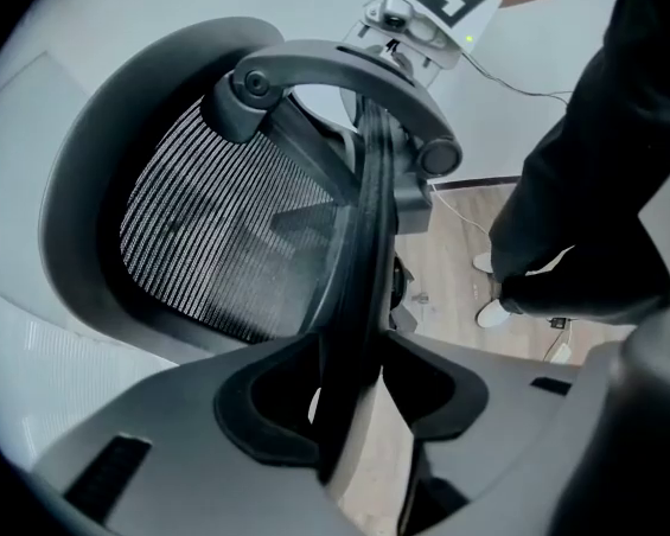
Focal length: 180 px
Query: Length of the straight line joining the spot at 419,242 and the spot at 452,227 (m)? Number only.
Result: 0.255
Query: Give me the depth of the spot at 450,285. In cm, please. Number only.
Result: 92.8
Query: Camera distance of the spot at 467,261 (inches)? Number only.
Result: 36.2
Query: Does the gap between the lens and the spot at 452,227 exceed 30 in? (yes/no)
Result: yes
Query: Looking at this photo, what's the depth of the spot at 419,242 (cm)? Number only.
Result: 108.8
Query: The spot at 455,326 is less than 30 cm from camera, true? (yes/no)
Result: no
